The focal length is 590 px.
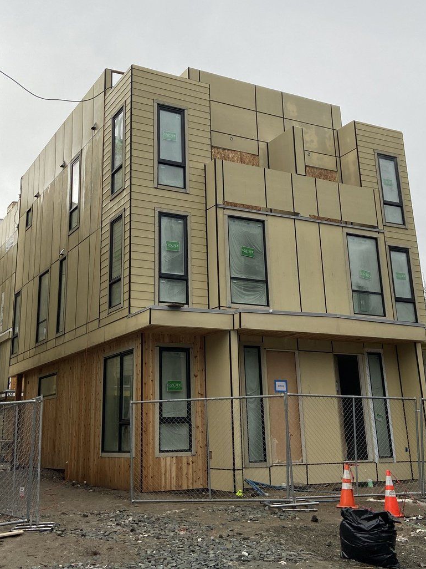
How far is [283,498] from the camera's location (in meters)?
11.7

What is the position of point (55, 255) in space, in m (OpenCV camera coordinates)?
(-5.32, -0.97, 19.80)

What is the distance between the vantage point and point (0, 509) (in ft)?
34.3

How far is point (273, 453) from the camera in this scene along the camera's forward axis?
14080mm

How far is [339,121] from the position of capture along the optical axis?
19.2 metres

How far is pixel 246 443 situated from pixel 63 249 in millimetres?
8975

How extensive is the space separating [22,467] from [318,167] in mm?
11685

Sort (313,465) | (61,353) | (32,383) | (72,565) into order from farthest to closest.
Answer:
(32,383) → (61,353) → (313,465) → (72,565)

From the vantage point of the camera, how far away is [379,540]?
7.26 metres

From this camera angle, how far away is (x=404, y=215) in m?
18.0

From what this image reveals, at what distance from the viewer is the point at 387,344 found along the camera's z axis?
54.6 ft

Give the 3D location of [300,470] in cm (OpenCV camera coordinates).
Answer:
(202, 429, 1442)

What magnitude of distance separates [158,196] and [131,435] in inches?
225

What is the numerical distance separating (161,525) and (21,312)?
15.4 m

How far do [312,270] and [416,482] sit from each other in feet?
18.2

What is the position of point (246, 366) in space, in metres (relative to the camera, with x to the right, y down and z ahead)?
(0.79, 1.91, 14.42)

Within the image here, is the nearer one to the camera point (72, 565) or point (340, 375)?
point (72, 565)

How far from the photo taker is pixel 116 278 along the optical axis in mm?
14675

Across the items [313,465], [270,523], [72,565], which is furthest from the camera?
[313,465]

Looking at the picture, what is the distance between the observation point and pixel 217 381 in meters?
13.7

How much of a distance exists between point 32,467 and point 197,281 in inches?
265

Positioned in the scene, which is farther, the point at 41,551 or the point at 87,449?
the point at 87,449

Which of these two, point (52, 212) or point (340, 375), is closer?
point (340, 375)
